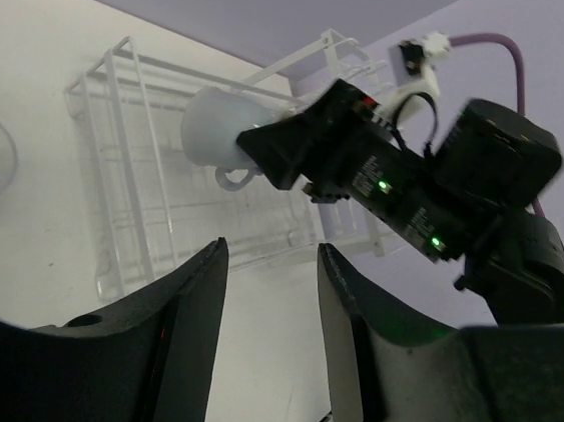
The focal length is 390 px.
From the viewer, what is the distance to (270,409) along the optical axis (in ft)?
2.03

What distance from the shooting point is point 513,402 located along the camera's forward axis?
30mm

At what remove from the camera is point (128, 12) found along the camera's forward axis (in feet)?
1.86

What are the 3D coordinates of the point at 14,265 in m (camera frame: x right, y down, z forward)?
(-0.262, 0.053, 0.384)

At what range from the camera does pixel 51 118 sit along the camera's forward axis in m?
0.45

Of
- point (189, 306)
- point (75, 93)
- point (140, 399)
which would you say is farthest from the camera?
point (75, 93)

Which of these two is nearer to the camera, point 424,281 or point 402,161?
point 402,161

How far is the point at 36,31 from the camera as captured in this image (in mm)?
452

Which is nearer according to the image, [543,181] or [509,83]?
[543,181]

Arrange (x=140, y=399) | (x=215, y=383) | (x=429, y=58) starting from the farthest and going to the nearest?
(x=215, y=383) → (x=429, y=58) → (x=140, y=399)

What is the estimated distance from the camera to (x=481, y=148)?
247 mm

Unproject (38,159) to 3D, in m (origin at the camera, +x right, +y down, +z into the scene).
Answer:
(-0.264, -0.056, 0.424)

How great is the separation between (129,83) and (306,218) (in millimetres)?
430

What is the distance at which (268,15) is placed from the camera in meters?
0.65

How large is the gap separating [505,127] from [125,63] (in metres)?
0.49

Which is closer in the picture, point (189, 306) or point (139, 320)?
point (139, 320)

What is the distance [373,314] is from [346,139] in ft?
0.81

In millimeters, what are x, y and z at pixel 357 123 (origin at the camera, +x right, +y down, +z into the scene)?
(59, -69, 307)

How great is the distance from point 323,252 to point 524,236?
21.1 cm

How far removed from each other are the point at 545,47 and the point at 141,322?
80.2 centimetres

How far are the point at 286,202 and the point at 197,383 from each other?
68.0cm

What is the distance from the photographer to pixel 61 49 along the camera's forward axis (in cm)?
47.2

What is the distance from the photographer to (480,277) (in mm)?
274
